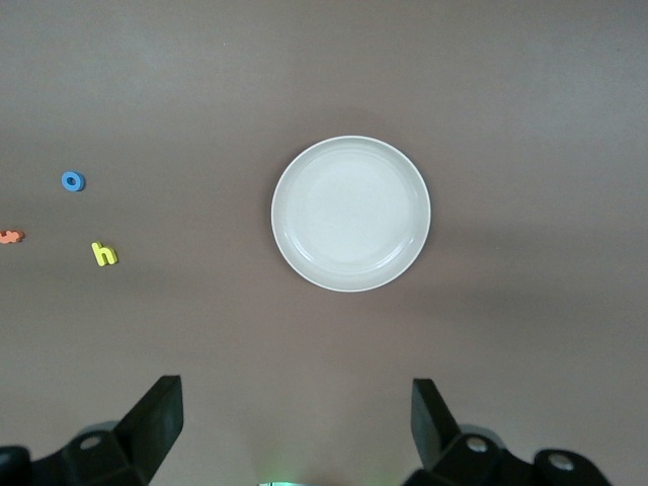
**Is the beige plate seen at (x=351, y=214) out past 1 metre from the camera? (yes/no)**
No.

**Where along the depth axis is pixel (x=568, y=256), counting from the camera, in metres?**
0.521

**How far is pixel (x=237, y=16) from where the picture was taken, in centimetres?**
45.2

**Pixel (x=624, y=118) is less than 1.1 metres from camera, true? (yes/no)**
Yes.

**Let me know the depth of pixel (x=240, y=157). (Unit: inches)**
19.5

